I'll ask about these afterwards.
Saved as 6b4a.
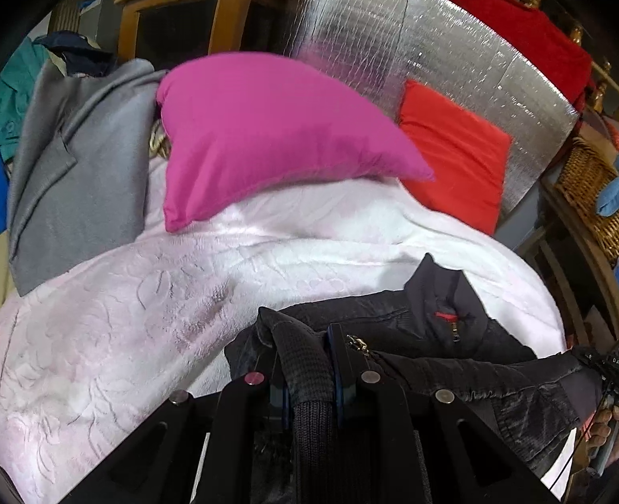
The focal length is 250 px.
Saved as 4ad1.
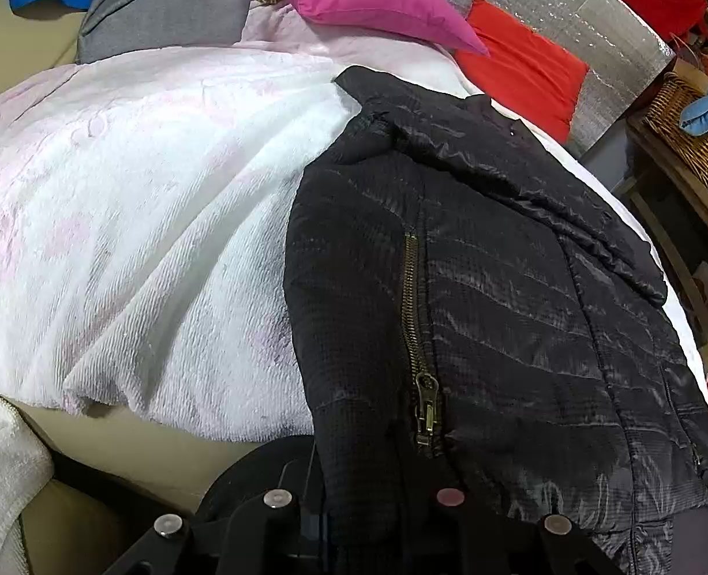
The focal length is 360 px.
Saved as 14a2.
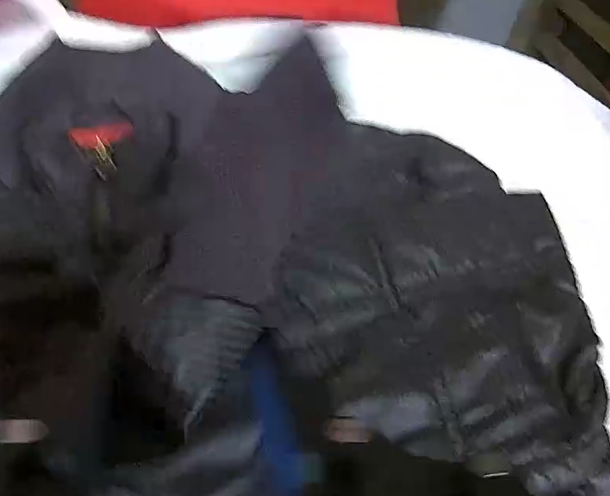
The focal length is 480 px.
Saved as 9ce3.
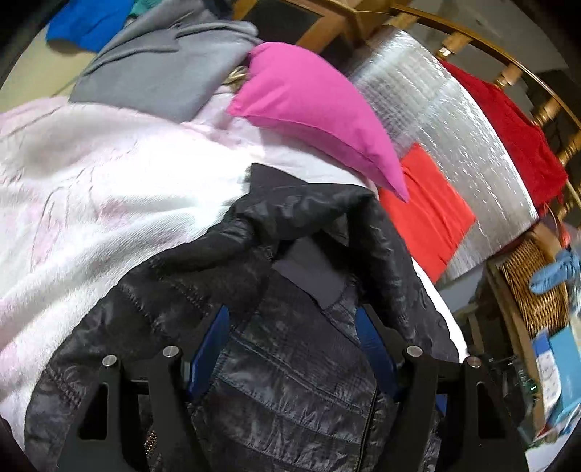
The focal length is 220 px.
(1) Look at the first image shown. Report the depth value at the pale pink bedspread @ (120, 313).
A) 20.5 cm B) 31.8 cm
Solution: A) 20.5 cm
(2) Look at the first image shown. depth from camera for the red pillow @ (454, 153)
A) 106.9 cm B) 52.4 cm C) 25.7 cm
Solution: B) 52.4 cm
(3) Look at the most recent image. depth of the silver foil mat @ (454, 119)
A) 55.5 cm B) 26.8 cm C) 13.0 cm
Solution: A) 55.5 cm
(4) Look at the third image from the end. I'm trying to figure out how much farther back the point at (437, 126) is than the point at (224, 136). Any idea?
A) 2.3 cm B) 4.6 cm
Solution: B) 4.6 cm
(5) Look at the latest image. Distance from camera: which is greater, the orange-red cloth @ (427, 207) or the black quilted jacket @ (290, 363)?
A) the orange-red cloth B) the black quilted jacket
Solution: A) the orange-red cloth
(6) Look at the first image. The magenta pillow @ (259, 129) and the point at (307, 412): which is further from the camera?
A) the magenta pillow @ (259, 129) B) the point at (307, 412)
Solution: A) the magenta pillow @ (259, 129)
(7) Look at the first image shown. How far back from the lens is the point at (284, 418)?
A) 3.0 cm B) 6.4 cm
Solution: B) 6.4 cm
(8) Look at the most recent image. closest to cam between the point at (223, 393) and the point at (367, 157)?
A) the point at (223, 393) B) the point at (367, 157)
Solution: A) the point at (223, 393)
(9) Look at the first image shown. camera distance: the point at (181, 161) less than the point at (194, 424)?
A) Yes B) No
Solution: B) No
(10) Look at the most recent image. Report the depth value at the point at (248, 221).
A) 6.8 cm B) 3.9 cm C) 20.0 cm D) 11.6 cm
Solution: C) 20.0 cm
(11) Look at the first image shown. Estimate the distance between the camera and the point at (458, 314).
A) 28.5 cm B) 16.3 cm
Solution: A) 28.5 cm
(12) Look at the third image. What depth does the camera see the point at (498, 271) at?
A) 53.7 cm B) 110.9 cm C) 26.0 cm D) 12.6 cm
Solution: C) 26.0 cm
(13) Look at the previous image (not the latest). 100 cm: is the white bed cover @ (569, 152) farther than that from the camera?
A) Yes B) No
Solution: B) No
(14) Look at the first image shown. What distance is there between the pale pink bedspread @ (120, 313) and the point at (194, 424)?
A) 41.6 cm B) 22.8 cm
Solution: B) 22.8 cm
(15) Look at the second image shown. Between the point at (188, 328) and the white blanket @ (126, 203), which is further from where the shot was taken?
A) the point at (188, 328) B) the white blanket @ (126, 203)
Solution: B) the white blanket @ (126, 203)
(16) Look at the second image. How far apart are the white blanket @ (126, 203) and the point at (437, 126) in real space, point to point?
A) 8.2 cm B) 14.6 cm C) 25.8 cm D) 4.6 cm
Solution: C) 25.8 cm
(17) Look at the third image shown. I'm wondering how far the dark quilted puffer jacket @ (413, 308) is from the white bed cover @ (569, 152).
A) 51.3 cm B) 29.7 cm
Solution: B) 29.7 cm
